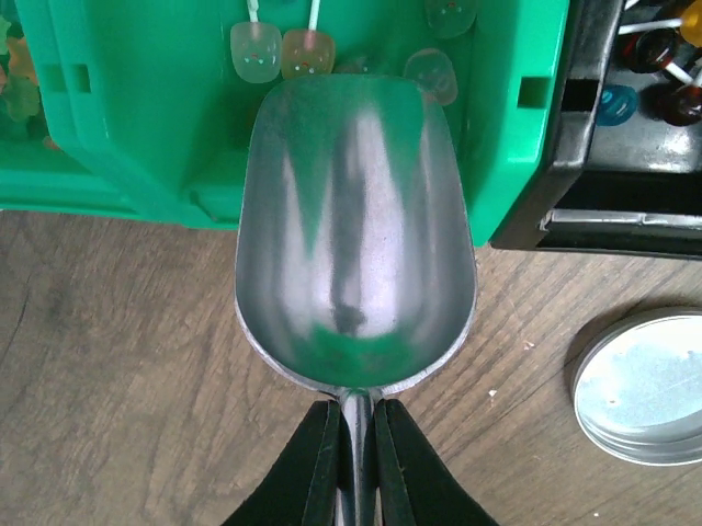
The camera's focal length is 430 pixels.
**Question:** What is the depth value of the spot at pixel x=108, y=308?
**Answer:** 24.2 cm

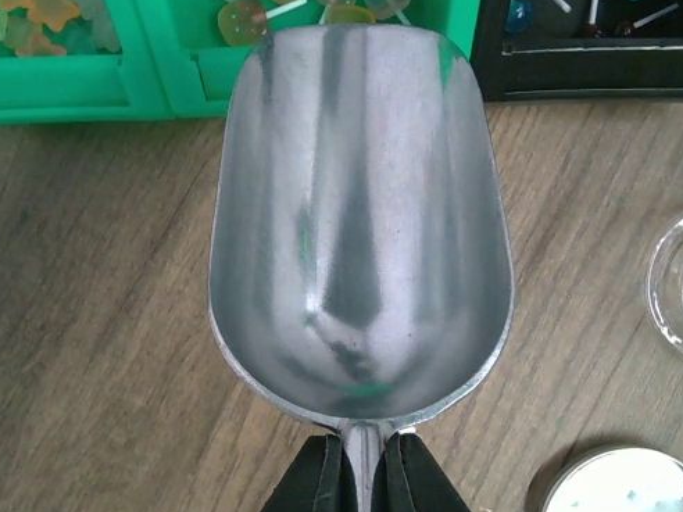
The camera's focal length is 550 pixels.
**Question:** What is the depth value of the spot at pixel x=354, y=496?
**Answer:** 7.9 cm

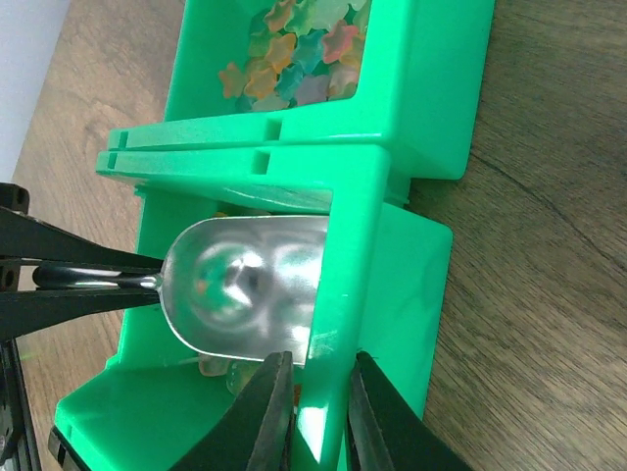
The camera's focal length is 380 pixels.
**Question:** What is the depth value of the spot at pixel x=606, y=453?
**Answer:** 11.0 cm

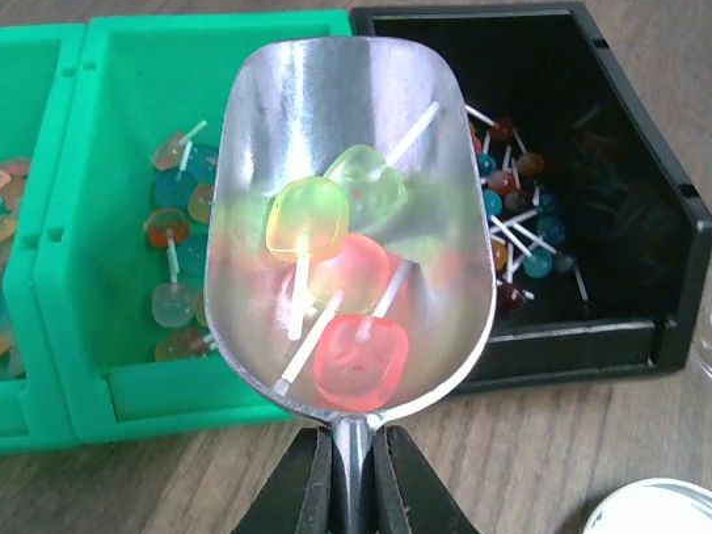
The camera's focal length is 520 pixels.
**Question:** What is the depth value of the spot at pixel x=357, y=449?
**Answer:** 8.4 cm

